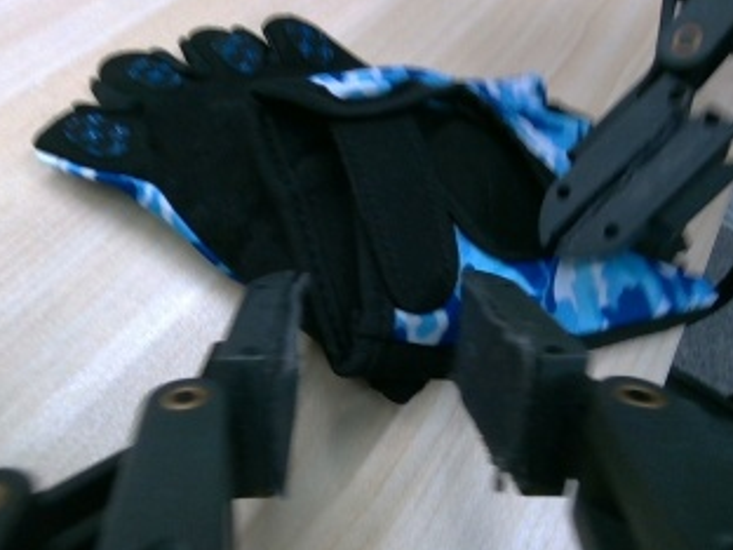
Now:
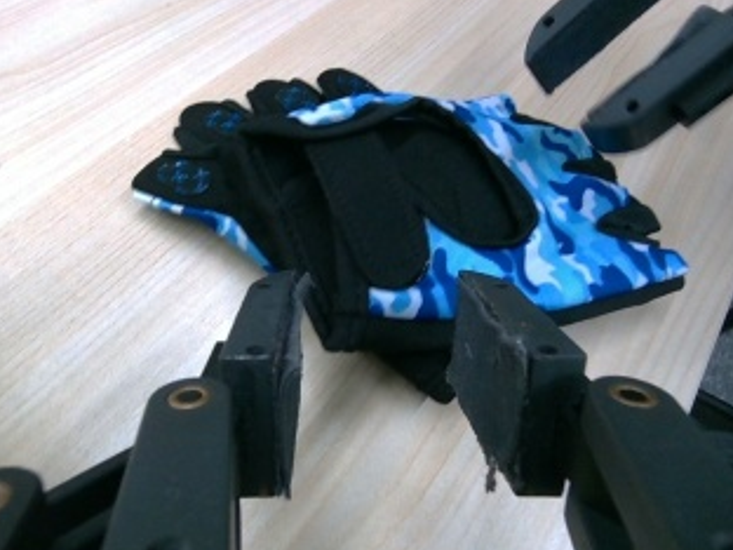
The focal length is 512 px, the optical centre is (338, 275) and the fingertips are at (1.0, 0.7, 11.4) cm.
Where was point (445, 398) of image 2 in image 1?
[398, 396]
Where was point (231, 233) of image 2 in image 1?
[154, 203]
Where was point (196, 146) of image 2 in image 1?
[112, 98]
